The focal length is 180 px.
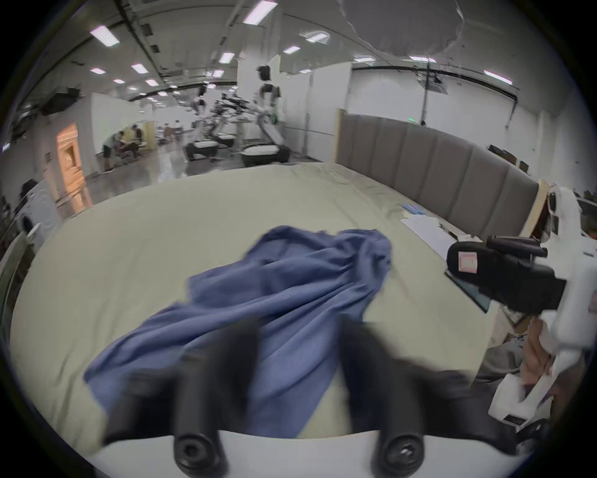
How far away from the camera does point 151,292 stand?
23.1 cm

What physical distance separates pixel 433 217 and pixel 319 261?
1.909 ft

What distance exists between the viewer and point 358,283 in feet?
0.90

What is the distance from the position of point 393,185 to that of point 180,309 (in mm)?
949

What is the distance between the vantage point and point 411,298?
278mm

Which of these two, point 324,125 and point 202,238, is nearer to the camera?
point 202,238

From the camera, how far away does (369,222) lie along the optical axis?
485 millimetres

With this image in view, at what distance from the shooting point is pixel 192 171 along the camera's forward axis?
98.49 inches

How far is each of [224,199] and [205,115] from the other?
3.45 meters

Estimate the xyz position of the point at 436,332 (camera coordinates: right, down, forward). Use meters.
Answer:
(0.239, 0.161, 0.217)

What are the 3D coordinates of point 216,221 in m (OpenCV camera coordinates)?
(-0.212, -0.047, 0.426)

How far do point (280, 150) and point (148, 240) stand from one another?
2.35 metres

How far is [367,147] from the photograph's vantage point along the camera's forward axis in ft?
2.80

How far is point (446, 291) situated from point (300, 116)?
380.0 cm

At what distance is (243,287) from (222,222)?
23.9 centimetres

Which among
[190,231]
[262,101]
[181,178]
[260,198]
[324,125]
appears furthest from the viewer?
[324,125]

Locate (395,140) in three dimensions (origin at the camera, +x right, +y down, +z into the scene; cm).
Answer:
(47.2, -48.1, 68.9)

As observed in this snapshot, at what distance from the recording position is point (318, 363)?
17.9cm

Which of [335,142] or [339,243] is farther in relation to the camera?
[335,142]

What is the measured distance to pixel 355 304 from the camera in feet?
0.84

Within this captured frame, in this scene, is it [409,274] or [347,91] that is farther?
[347,91]

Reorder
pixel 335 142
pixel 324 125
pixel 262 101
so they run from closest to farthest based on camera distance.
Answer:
pixel 335 142, pixel 262 101, pixel 324 125

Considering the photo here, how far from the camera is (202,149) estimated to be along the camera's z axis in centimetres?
290.6
